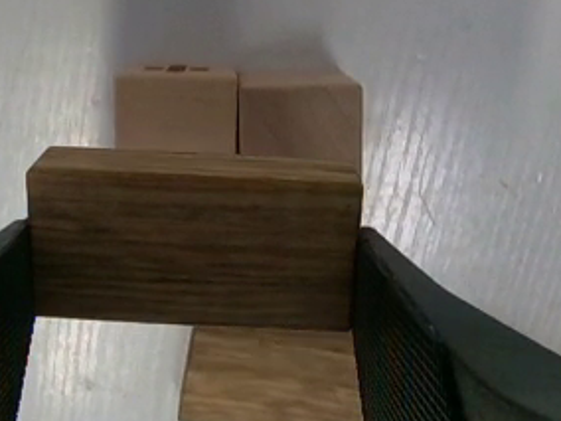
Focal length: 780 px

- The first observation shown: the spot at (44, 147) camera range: 21.3 cm.
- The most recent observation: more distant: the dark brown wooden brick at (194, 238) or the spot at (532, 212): The spot at (532, 212).
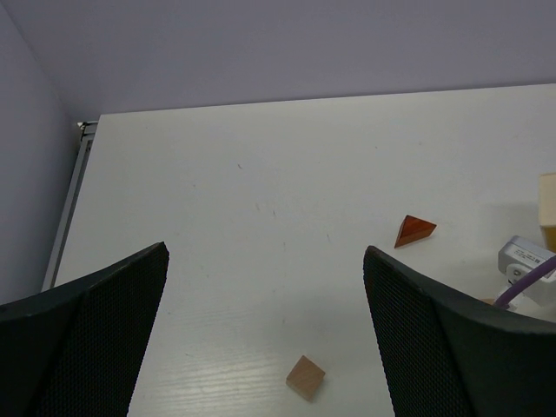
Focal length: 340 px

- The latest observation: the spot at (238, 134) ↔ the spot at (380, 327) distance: 52.2 cm.
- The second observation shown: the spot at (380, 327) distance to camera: 12.3 cm.
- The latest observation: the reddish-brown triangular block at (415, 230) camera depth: 45.9 cm.
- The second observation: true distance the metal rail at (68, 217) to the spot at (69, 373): 51.2 cm.
